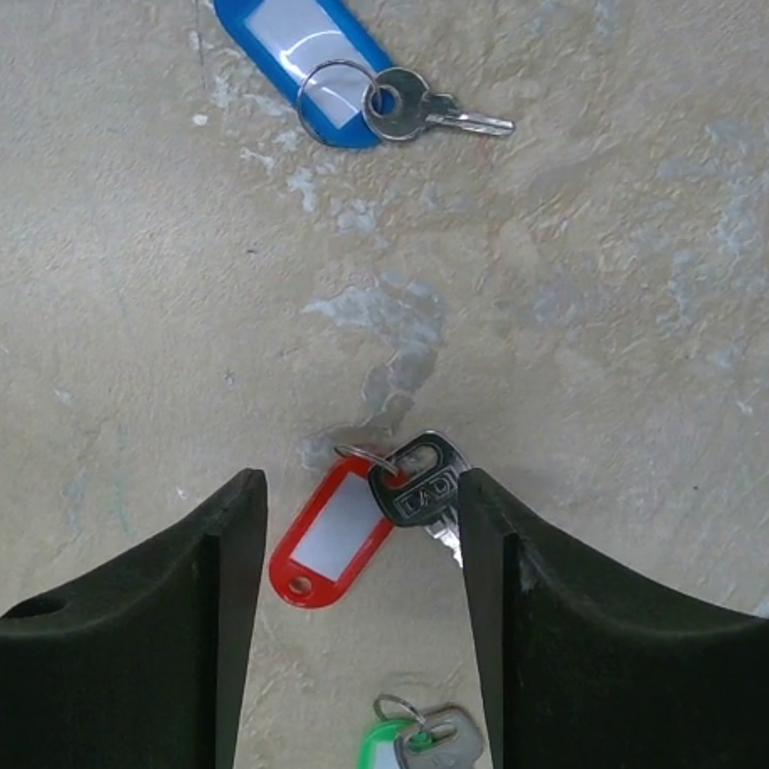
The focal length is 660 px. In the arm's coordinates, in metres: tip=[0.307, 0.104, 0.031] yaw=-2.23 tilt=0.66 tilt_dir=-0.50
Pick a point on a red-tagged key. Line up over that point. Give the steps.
Red-tagged key: at (327, 542)
Going straight down, the gripper lands at: (370, 458)
Error right in the picture ≈ -0.012 m
Error up in the picture ≈ -0.024 m
Picture right, in the arm's axes = (cos(yaw), sin(yaw)) = (cos(-2.23), sin(-2.23)) = (-0.612, -0.790)
Picture up, in the arm's axes = (-sin(yaw), cos(yaw)) = (0.790, -0.612)
Move = error right × picture right + error up × picture up = -0.012 × (-0.612, -0.790) + (-0.024) × (0.790, -0.612) = (-0.012, 0.024) m
New position = tip + move = (0.307, 0.104) + (-0.012, 0.024) = (0.295, 0.128) m
Length of the move = √((-0.012)² + 0.024²) = 0.027 m
Lined up to begin with (within 0.02 m)? 0.027 ≥ 0.02, so no
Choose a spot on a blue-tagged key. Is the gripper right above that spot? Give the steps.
Blue-tagged key: at (296, 42)
Going straight down, the gripper lands at: (370, 458)
Error right in the picture ≈ -0.014 m
Error up in the picture ≈ 0.094 m
Picture right, in the arm's axes = (cos(yaw), sin(yaw)) = (cos(-2.23), sin(-2.23)) = (-0.612, -0.790)
Picture up, in the arm's axes = (-sin(yaw), cos(yaw)) = (0.790, -0.612)
Move = error right × picture right + error up × picture up = -0.014 × (-0.612, -0.790) + 0.094 × (0.790, -0.612) = (0.083, -0.046) m
New position = tip + move = (0.307, 0.104) + (0.083, -0.046) = (0.390, 0.058) m
Length of the move = √(0.083² + (-0.046)²) = 0.095 m
Lined up (within 0.02 m)? 0.095 ≥ 0.02, so no
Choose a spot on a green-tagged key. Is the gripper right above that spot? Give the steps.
Green-tagged key: at (409, 766)
Going straight down, the gripper lands at: (370, 458)
Error right in the picture ≈ 0.010 m
Error up in the picture ≈ -0.095 m
Picture right, in the arm's axes = (cos(yaw), sin(yaw)) = (cos(-2.23), sin(-2.23)) = (-0.612, -0.790)
Picture up, in the arm's axes = (-sin(yaw), cos(yaw)) = (0.790, -0.612)
Move = error right × picture right + error up × picture up = 0.010 × (-0.612, -0.790) + (-0.095) × (0.790, -0.612) = (-0.081, 0.050) m
New position = tip + move = (0.307, 0.104) + (-0.081, 0.050) = (0.226, 0.154) m
Length of the move = √((-0.081)² + 0.050²) = 0.095 m
Lined up (within 0.02 m)? 0.095 ≥ 0.02, so no
